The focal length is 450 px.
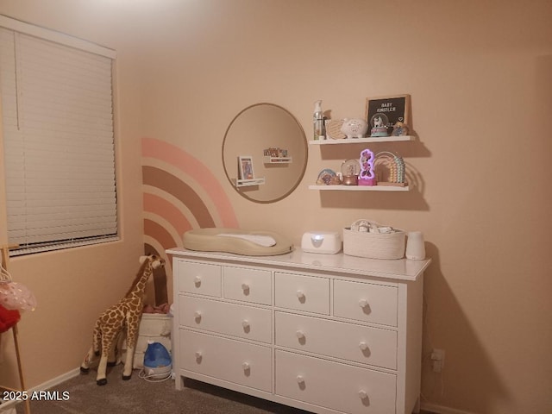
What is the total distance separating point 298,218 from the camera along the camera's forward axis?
2.81 m

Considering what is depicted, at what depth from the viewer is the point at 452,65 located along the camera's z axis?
232 cm

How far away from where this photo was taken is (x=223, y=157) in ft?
9.96

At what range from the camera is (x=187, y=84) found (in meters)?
3.16

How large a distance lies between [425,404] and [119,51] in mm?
3001

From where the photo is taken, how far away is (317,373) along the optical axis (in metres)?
2.27

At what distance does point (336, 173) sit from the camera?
8.53ft

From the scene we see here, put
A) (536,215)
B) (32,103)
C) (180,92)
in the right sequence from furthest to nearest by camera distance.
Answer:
1. (180,92)
2. (32,103)
3. (536,215)

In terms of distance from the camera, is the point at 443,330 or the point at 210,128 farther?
the point at 210,128

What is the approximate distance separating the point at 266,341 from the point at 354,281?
624 mm

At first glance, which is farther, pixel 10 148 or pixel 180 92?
pixel 180 92

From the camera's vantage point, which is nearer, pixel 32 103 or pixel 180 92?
pixel 32 103

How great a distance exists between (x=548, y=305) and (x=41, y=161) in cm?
291

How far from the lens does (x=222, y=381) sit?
2.57 m

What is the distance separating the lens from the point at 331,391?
223 cm

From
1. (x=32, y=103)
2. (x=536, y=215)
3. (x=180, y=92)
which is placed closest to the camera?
(x=536, y=215)

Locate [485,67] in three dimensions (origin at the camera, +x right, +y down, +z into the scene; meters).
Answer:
(1.05, -0.70, 2.26)

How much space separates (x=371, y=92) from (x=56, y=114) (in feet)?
6.34

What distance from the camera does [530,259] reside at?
2.22 meters

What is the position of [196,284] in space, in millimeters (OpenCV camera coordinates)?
(-468, 453, 2629)

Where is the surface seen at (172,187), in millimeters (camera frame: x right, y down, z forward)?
(-758, -142, 3270)

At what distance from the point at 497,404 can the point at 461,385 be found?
0.19 meters

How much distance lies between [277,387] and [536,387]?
131 cm
